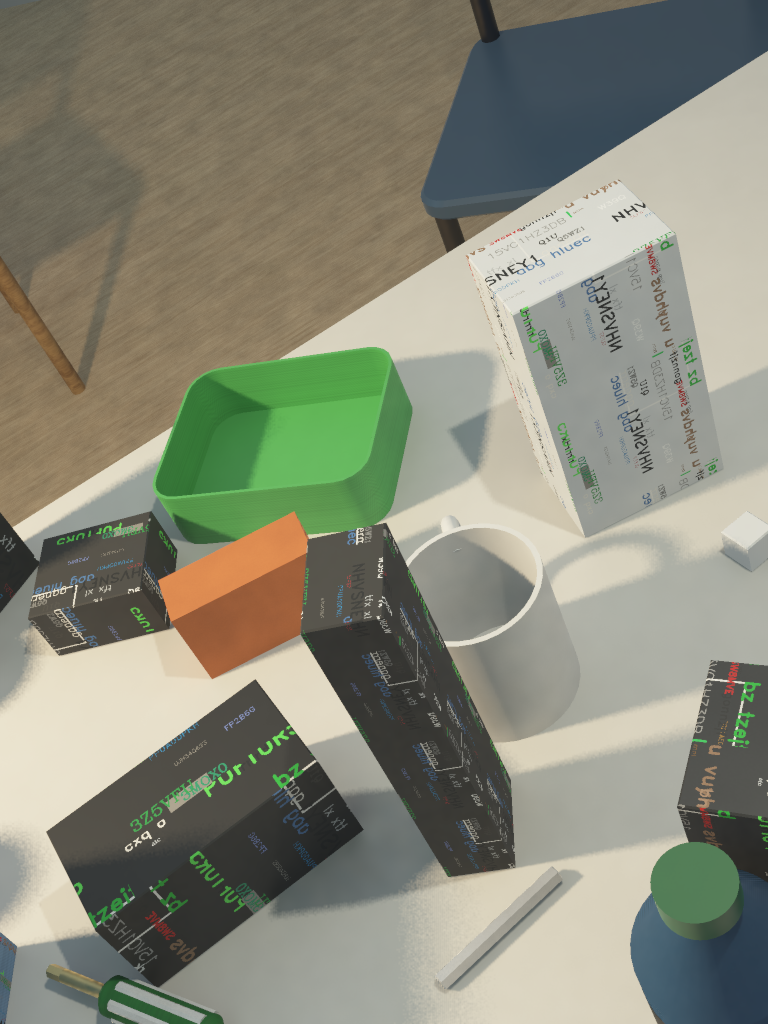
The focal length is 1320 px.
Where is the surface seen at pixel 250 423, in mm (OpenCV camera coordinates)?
(-97, -64, 960)

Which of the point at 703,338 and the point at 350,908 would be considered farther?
the point at 703,338

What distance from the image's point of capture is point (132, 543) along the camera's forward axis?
85.2cm

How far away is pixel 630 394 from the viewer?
2.388ft

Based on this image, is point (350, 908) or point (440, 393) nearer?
point (350, 908)

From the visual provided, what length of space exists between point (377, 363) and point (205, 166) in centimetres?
216.1

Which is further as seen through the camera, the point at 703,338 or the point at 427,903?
the point at 703,338

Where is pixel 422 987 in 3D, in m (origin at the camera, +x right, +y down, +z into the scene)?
(0.018, 0.228, 0.634)

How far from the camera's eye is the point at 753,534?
2.379 feet

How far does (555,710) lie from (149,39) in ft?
10.409

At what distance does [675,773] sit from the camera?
66.7cm

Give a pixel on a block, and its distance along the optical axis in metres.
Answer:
(241, 596), 0.775 metres

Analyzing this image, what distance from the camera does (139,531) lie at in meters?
0.858

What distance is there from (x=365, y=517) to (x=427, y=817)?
265 millimetres

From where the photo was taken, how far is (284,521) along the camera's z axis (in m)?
0.795

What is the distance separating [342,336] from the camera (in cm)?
99.9

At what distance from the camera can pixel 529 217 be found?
1024 mm

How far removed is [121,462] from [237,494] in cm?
17.1
